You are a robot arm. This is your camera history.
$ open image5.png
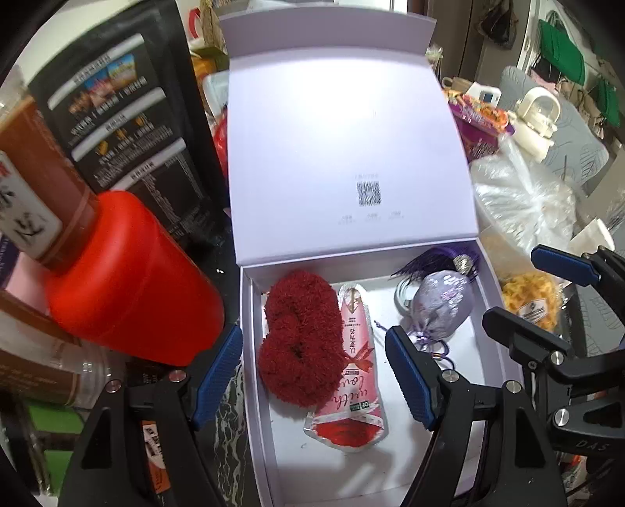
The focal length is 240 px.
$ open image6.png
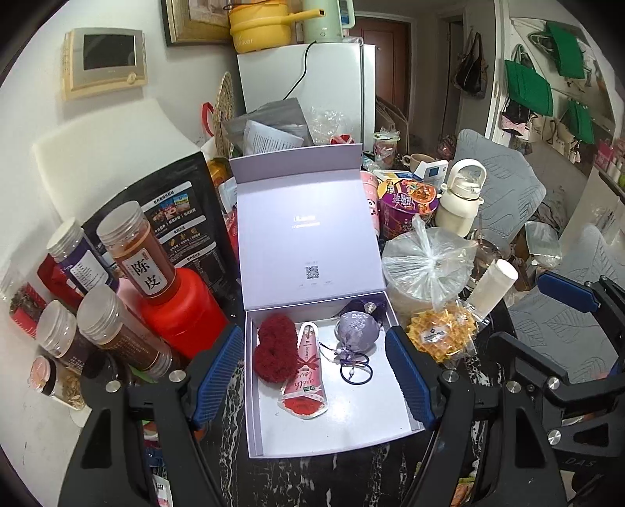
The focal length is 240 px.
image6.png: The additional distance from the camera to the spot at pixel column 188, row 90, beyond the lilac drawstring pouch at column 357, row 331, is 6.8 inches.
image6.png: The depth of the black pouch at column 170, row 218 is 11.5 inches.
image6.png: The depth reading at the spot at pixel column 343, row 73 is 26.0 inches.
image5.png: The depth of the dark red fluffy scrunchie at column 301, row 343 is 6.3 inches.
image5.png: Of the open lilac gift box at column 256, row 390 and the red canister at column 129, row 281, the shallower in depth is the red canister.
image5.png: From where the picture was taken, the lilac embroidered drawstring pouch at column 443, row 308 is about 6.3 inches away.
